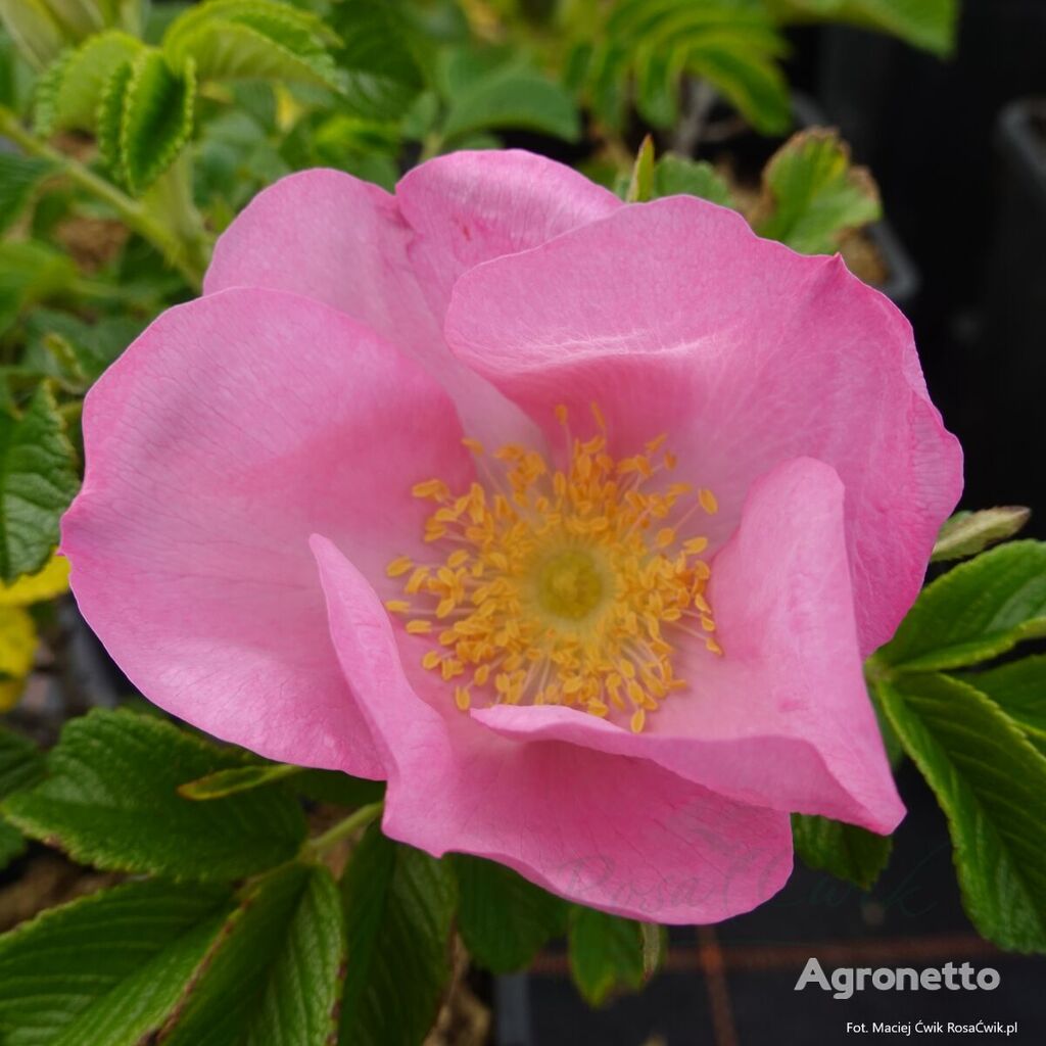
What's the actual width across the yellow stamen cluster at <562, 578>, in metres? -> It's about 0.033 m across.
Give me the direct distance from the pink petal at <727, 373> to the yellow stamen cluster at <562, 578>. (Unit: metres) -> Straight line: 0.040 m.
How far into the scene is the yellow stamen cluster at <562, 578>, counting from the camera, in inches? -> Its depth is about 7.6 in.
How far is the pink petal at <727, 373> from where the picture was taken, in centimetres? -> Its depth is about 16.2 cm.
